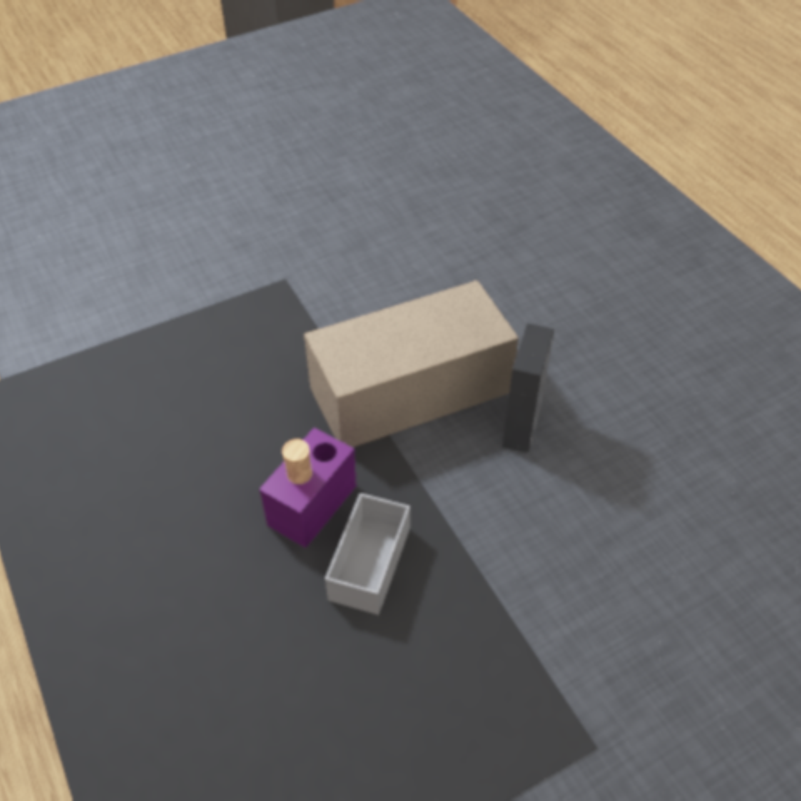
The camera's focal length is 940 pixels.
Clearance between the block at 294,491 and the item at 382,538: 2.6 cm
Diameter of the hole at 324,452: 2.5 cm
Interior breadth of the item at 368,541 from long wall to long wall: 4.7 cm
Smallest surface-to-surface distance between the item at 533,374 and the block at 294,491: 16.3 cm
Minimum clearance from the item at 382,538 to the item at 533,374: 14.5 cm
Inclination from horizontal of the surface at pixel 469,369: 90°
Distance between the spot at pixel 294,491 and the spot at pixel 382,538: 10.6 cm
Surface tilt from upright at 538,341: 90°
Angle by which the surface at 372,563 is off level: 0°
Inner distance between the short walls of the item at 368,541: 9.6 cm
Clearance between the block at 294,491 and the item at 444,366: 2.8 cm
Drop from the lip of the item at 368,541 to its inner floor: 3.9 cm
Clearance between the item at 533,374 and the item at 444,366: 1.3 cm
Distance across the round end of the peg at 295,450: 2.5 cm
